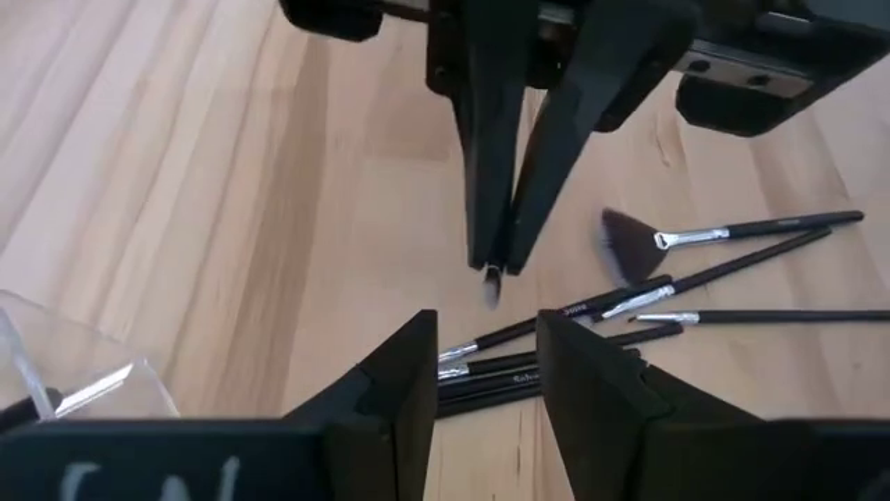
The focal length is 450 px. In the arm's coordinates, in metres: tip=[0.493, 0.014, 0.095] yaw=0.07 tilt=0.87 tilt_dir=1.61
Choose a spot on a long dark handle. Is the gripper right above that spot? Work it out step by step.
Long dark handle: at (786, 224)
Going straight down, the gripper lands at: (464, 410)
Gap right in the image ≈ 0.175 m
Gap up in the image ≈ 0.096 m
Image right, in the arm's axes = (cos(yaw), sin(yaw)) = (cos(0.07), sin(0.07)) = (0.998, 0.070)
Image up, in the arm's axes = (-sin(yaw), cos(yaw)) = (-0.070, 0.998)
Move = gap right · image right + gap up · image up = 0.175 · (0.998, 0.070) + 0.096 · (-0.070, 0.998) = (0.168, 0.108) m
Goal = tip + move = (0.493, 0.014) + (0.168, 0.108) = (0.661, 0.122) m
Length of the move = √(0.168² + 0.108²) = 0.200 m
Lined up (within 0.02 m)? 0.200 ≥ 0.02, so no
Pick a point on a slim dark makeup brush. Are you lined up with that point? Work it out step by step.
Slim dark makeup brush: at (637, 245)
Going straight down, the gripper lands at: (464, 410)
Gap right in the image ≈ 0.090 m
Gap up in the image ≈ 0.081 m
Image right, in the arm's axes = (cos(yaw), sin(yaw)) = (cos(0.07), sin(0.07)) = (0.998, 0.070)
Image up, in the arm's axes = (-sin(yaw), cos(yaw)) = (-0.070, 0.998)
Move = gap right · image right + gap up · image up = 0.090 · (0.998, 0.070) + 0.081 · (-0.070, 0.998) = (0.084, 0.087) m
Goal = tip + move = (0.493, 0.014) + (0.084, 0.087) = (0.577, 0.101) m
Length of the move = √(0.084² + 0.087²) = 0.121 m
Lined up (within 0.02 m)? 0.121 ≥ 0.02, so no
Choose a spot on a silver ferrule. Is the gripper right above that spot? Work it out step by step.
Silver ferrule: at (669, 241)
Going straight down, the gripper lands at: (464, 410)
Gap right in the image ≈ 0.107 m
Gap up in the image ≈ 0.084 m
Image right, in the arm's axes = (cos(yaw), sin(yaw)) = (cos(0.07), sin(0.07)) = (0.998, 0.070)
Image up, in the arm's axes = (-sin(yaw), cos(yaw)) = (-0.070, 0.998)
Move = gap right · image right + gap up · image up = 0.107 · (0.998, 0.070) + 0.084 · (-0.070, 0.998) = (0.101, 0.091) m
Goal = tip + move = (0.493, 0.014) + (0.101, 0.091) = (0.594, 0.105) m
Length of the move = √(0.101² + 0.091²) = 0.136 m
Lined up (within 0.02 m)? 0.136 ≥ 0.02, so no
